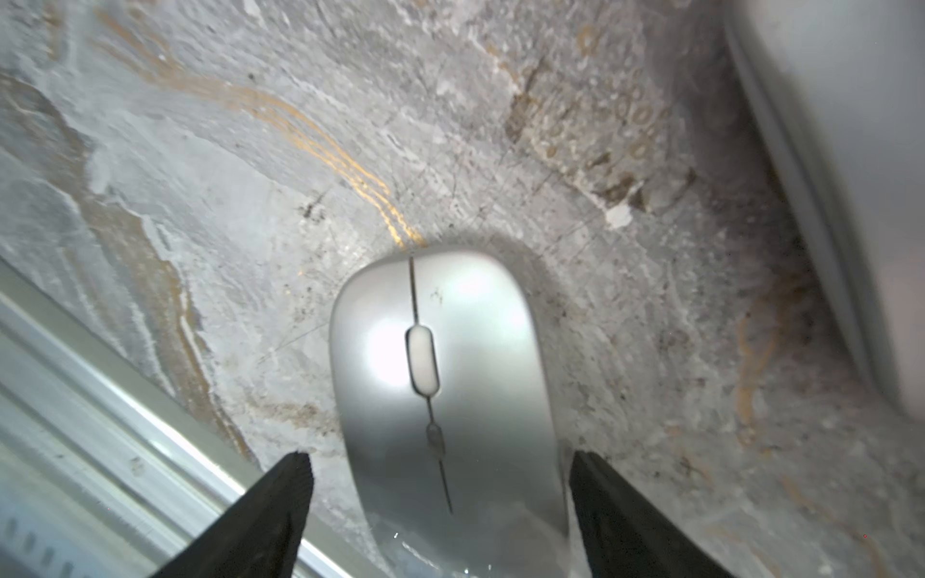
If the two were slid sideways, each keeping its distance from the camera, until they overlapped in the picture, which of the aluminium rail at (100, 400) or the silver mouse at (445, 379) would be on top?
the silver mouse
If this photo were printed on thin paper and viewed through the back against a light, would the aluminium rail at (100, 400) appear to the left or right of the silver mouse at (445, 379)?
right
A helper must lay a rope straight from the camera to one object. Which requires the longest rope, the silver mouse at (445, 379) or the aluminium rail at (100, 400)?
the aluminium rail
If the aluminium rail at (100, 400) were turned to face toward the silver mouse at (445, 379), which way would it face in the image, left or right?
right
